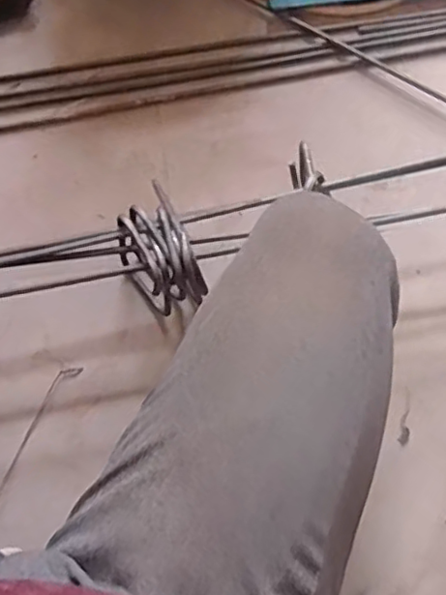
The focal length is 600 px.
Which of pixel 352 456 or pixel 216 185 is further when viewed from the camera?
pixel 216 185

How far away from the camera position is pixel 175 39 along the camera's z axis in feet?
2.371

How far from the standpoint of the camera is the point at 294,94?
70.9 cm

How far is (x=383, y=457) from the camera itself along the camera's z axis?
67.0 centimetres

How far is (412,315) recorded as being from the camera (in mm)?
677

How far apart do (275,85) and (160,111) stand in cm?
14.4

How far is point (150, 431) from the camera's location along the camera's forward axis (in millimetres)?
434

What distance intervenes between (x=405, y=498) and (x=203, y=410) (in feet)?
1.167

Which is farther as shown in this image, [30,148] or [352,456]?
[30,148]

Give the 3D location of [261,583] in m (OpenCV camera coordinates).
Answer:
(0.024, 0.169, 0.382)

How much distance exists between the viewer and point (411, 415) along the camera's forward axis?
666 millimetres

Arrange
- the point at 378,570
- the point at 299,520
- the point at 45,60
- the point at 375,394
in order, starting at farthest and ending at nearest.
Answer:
the point at 45,60, the point at 378,570, the point at 375,394, the point at 299,520

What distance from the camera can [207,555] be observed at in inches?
15.24

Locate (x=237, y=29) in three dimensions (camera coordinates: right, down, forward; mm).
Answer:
(18, -333, 719)

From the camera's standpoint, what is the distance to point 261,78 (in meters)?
0.717

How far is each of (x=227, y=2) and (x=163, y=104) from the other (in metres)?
0.157

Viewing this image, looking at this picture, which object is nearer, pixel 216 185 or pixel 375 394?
pixel 375 394

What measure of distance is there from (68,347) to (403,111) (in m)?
0.476

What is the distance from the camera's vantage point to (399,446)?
2.190 feet

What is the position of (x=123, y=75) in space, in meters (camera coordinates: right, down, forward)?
(-0.121, -0.271, 0.720)

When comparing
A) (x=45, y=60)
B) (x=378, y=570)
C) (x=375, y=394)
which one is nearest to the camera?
(x=375, y=394)

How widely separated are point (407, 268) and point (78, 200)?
1.273ft

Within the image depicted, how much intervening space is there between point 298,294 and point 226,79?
0.399 m
